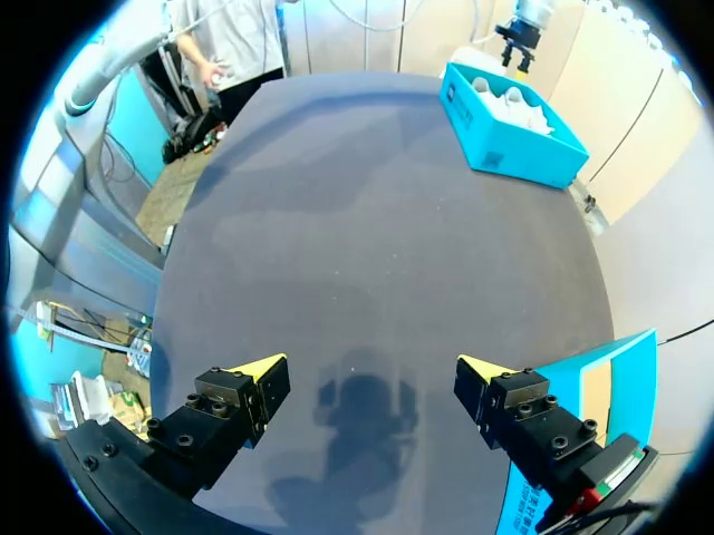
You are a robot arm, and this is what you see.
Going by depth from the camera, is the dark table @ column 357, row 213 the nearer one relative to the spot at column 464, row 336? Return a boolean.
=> false
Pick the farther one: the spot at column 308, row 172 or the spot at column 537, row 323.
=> spot at column 308, row 172
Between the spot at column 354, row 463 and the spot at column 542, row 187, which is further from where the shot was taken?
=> spot at column 542, row 187
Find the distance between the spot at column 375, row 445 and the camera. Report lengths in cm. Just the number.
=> 25.7
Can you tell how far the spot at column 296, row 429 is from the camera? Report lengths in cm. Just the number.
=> 26.1
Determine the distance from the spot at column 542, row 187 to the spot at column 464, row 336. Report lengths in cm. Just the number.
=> 43.4
